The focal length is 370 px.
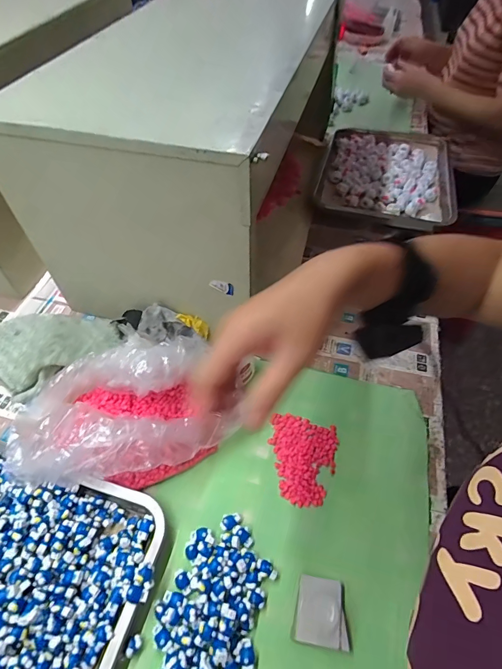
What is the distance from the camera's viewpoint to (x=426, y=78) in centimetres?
66.5

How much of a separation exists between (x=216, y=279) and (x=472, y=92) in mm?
610

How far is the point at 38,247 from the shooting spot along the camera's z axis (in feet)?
1.540

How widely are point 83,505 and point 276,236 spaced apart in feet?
1.549

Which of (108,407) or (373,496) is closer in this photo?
(373,496)

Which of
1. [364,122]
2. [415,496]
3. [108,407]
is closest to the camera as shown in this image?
[415,496]

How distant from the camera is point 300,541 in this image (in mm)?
375

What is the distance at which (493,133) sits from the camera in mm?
708

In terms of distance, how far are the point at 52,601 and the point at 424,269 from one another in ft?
1.414

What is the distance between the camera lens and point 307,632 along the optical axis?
32.6 cm

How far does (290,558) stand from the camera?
36.6 cm

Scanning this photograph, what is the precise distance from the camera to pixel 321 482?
16.10 inches

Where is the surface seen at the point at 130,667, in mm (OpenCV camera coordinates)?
(-105, 290, 323)

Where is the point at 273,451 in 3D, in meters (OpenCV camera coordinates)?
(0.026, 0.137, 0.432)

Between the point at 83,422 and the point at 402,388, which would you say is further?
the point at 402,388

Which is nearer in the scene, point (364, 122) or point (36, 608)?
point (36, 608)

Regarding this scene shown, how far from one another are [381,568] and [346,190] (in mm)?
578

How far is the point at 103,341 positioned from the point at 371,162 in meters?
0.569

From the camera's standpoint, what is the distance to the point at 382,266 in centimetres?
28.3

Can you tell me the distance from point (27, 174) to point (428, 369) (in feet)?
1.707

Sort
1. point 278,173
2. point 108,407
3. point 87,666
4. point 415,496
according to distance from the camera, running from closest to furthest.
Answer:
point 87,666
point 415,496
point 108,407
point 278,173

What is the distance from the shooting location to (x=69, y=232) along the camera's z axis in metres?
0.434

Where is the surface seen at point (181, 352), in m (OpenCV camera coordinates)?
(-0.079, 0.020, 0.421)
